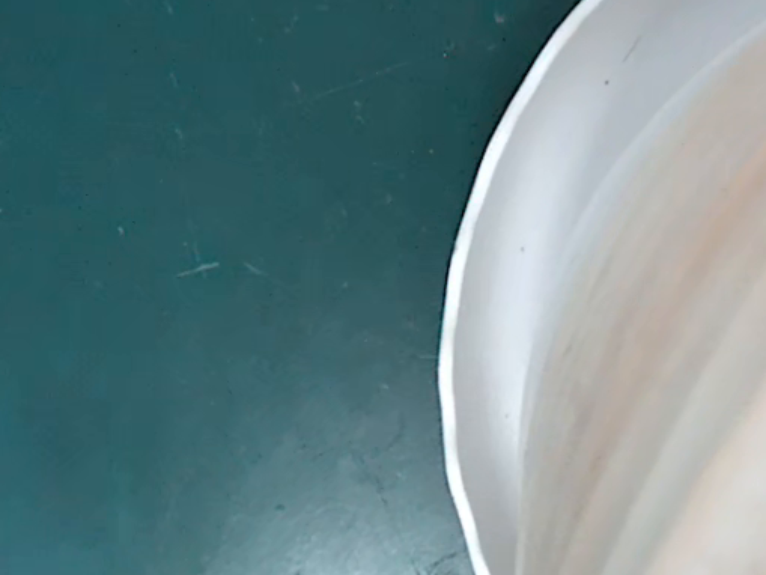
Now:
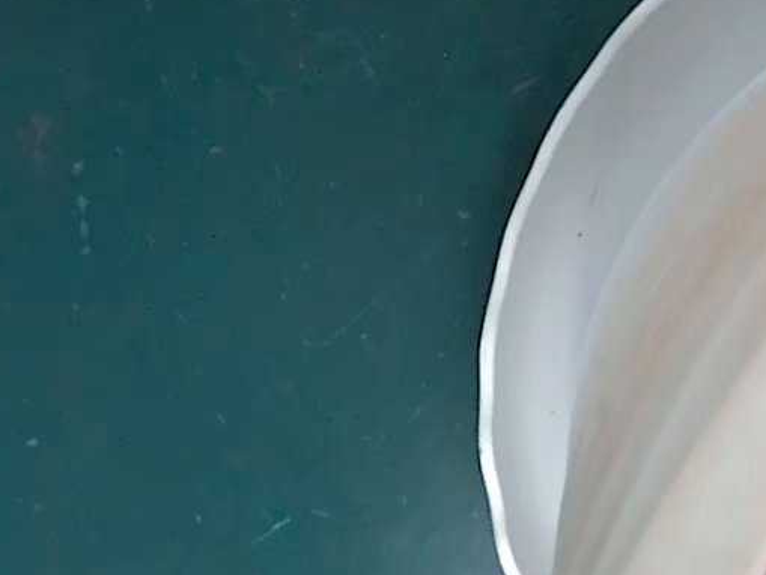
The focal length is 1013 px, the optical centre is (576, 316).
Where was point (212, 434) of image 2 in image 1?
[165, 147]
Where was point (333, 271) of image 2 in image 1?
[347, 25]
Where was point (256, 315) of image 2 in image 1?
[252, 40]
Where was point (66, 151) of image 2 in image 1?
out of view
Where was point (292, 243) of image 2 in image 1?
out of view
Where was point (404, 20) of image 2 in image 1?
out of view
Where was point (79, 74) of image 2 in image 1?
out of view
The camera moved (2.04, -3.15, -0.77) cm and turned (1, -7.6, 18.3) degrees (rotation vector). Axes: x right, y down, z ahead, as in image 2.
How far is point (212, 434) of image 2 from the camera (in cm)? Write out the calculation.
Same point in image 1: (165, 147)
Lens distortion: small, but non-square pixels can throw off triangulation
Depth by eye ≈ 23.9 cm
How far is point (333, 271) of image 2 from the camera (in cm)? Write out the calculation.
Same point in image 1: (347, 25)
Lens distortion: small, but non-square pixels can throw off triangulation
Depth by eye ≈ 23.3 cm
